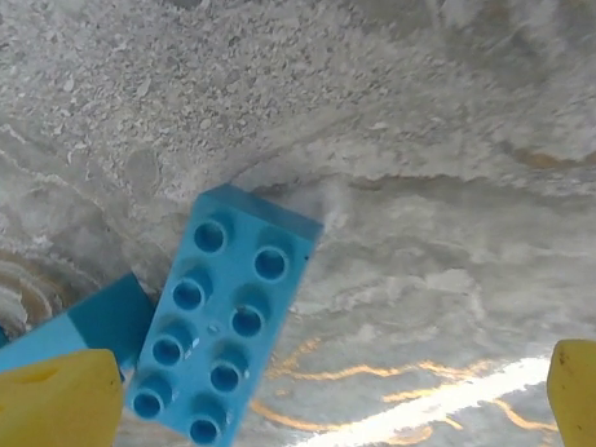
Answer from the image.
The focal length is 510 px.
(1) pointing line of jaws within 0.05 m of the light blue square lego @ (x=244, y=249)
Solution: yep
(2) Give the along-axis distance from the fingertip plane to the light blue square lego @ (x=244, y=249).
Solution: 0.036 m
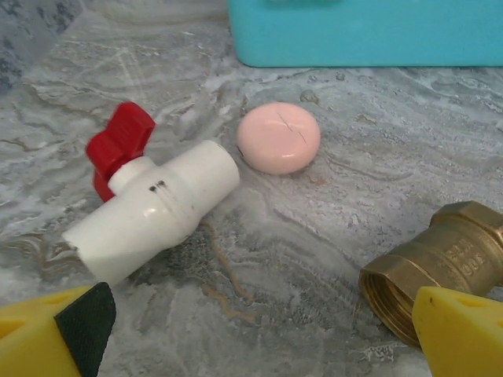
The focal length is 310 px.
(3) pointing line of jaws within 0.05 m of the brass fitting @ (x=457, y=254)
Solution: nope
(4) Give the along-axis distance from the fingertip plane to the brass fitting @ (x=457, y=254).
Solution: 0.025 m
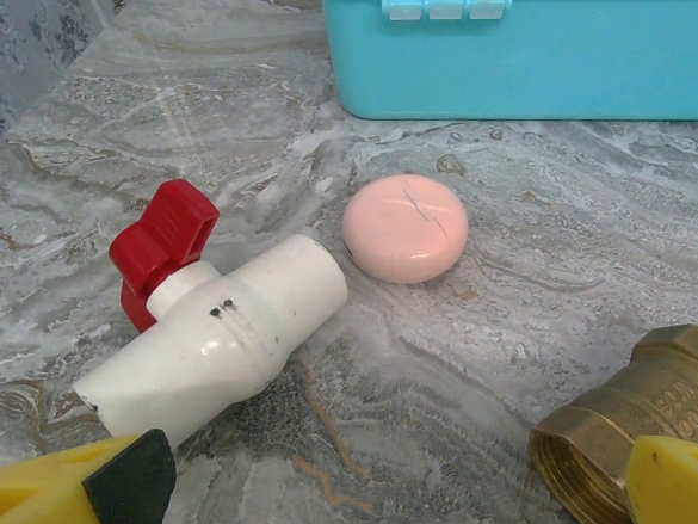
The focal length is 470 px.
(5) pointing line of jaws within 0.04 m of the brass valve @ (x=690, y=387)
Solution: nope
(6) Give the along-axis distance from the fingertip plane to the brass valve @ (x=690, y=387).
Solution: 0.030 m
